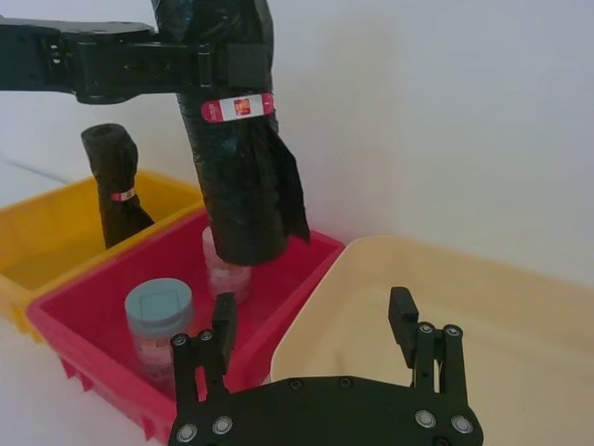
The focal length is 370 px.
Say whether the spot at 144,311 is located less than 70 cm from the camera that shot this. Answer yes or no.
Yes
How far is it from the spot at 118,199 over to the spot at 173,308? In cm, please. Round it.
approx 20 cm
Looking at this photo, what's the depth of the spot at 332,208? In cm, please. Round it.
About 43 cm.
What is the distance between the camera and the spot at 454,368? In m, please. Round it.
Looks like 0.13 m.
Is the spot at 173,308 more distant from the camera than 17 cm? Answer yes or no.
Yes
